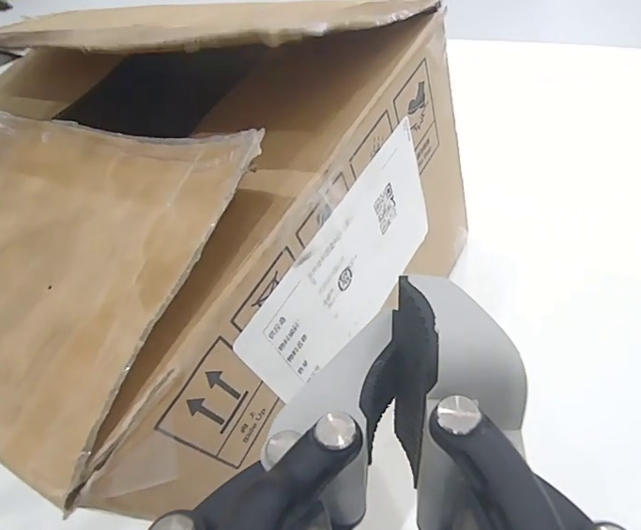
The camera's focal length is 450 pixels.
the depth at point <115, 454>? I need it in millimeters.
Around 130 millimeters.
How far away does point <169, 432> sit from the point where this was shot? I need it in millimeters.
Roughly 143 millimeters from the viewpoint.
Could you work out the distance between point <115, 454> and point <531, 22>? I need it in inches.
It's about 72.2 inches.
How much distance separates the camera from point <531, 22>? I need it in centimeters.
Looks like 152.6 centimeters.
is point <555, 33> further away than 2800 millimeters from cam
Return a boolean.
False
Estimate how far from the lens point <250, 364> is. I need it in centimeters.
Approximately 16.2 centimeters.
